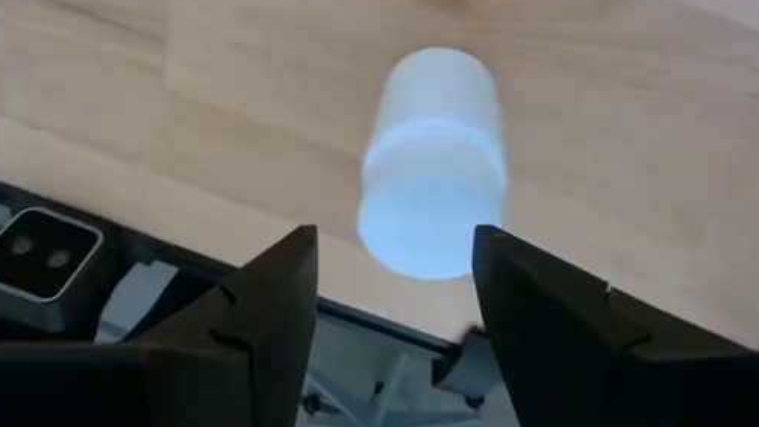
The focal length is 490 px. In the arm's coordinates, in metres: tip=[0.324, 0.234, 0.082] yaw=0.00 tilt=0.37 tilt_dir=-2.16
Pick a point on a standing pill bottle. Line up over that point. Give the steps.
Standing pill bottle: at (434, 161)
Spot straight below the gripper: (399, 204)
Gap right in the picture ≈ 0.007 m
Gap up in the picture ≈ 0.009 m
Picture right, in the arm's axes = (cos(yaw), sin(yaw)) = (cos(0.00), sin(0.00)) = (1.000, 0.000)
Picture up, in the arm's axes = (-sin(yaw), cos(yaw)) = (0.000, 1.000)
Move = gap right * picture right + gap up * picture up = 0.007 * (1.000, 0.000) + 0.009 * (0.000, 1.000) = (0.007, 0.009) m
Goal = tip + move = (0.324, 0.234) + (0.007, 0.009) = (0.331, 0.243) m
Distance to move = sqrt(0.007^2 + 0.009^2) = 0.011 m
Lined up already (within 0.02 m)? 0.011 < 0.02, so yes
